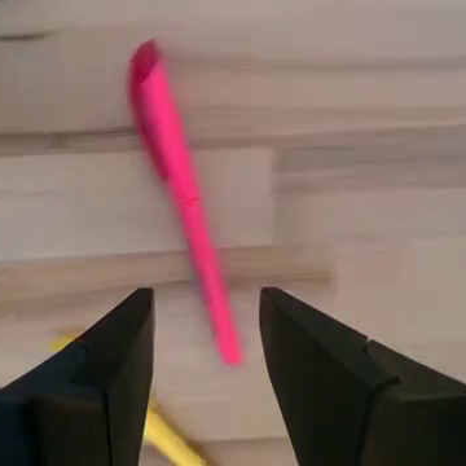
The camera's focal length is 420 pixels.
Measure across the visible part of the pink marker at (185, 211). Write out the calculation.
Real span ≈ 14.2 cm
Endpoints: (136, 52), (233, 364)
Span in pixels = √((233 - 136)² + (364 - 52)²) = 327 px
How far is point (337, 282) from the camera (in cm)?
19.0
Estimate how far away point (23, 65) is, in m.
0.169
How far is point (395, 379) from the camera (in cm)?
6.1
